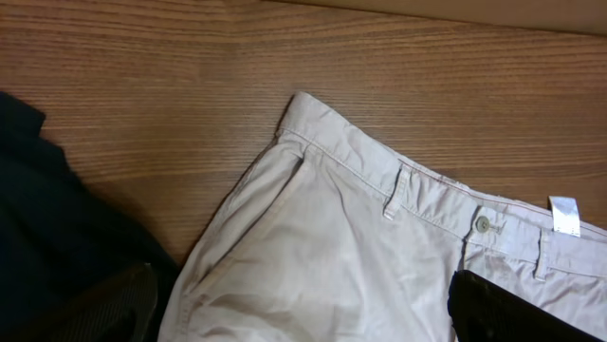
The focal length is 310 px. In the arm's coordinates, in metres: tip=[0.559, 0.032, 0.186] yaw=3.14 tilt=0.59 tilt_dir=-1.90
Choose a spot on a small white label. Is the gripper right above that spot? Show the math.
Small white label: at (565, 214)
Going straight down, the gripper lands at: (259, 228)
Error right in the picture ≈ 0.349 m
Error up in the picture ≈ 0.013 m
Picture right, in the arm's axes = (cos(yaw), sin(yaw)) = (cos(3.14), sin(3.14)) = (-1.000, 0.002)
Picture up, in the arm's axes = (-sin(yaw), cos(yaw)) = (-0.002, -1.000)
Move = error right * picture right + error up * picture up = 0.349 * (-1.000, 0.002) + 0.013 * (-0.002, -1.000) = (-0.349, -0.012) m
Goal = tip + move = (0.559, 0.032) + (-0.349, -0.012) = (0.210, 0.020) m
Length of the move = sqrt((-0.349)^2 + (-0.012)^2) = 0.349 m
Lined up (within 0.02 m)? 0.349 >= 0.02, so no
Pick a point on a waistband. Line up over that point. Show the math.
Waistband: at (441, 200)
Going straight down, the gripper lands at: (259, 228)
Error right in the picture ≈ 0.188 m
Error up in the picture ≈ 0.026 m
Picture right, in the arm's axes = (cos(yaw), sin(yaw)) = (cos(3.14), sin(3.14)) = (-1.000, 0.002)
Picture up, in the arm's axes = (-sin(yaw), cos(yaw)) = (-0.002, -1.000)
Move = error right * picture right + error up * picture up = 0.188 * (-1.000, 0.002) + 0.026 * (-0.002, -1.000) = (-0.188, -0.026) m
Goal = tip + move = (0.559, 0.032) + (-0.188, -0.026) = (0.371, 0.006) m
Length of the move = sqrt((-0.188)^2 + (-0.026)^2) = 0.190 m
Lined up to begin with (within 0.02 m)? 0.190 >= 0.02, so no
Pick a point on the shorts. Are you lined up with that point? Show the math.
Shorts: at (342, 236)
Going straight down, the gripper lands at: (259, 228)
Error right in the picture ≈ 0.080 m
Error up in the picture ≈ -0.008 m
Picture right, in the arm's axes = (cos(yaw), sin(yaw)) = (cos(3.14), sin(3.14)) = (-1.000, 0.002)
Picture up, in the arm's axes = (-sin(yaw), cos(yaw)) = (-0.002, -1.000)
Move = error right * picture right + error up * picture up = 0.080 * (-1.000, 0.002) + (-0.008) * (-0.002, -1.000) = (-0.080, 0.008) m
Goal = tip + move = (0.559, 0.032) + (-0.080, 0.008) = (0.479, 0.040) m
Length of the move = sqrt((-0.080)^2 + 0.008^2) = 0.080 m
Lined up (within 0.02 m)? 0.080 >= 0.02, so no
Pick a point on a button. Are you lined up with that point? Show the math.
Button: at (484, 224)
Going straight down, the gripper lands at: (259, 228)
Error right in the picture ≈ 0.240 m
Error up in the picture ≈ 0.001 m
Picture right, in the arm's axes = (cos(yaw), sin(yaw)) = (cos(3.14), sin(3.14)) = (-1.000, 0.002)
Picture up, in the arm's axes = (-sin(yaw), cos(yaw)) = (-0.002, -1.000)
Move = error right * picture right + error up * picture up = 0.240 * (-1.000, 0.002) + 0.001 * (-0.002, -1.000) = (-0.240, -0.001) m
Goal = tip + move = (0.559, 0.032) + (-0.240, -0.001) = (0.319, 0.031) m
Length of the move = sqrt((-0.240)^2 + (-0.001)^2) = 0.240 m
Lined up (within 0.02 m)? 0.240 >= 0.02, so no
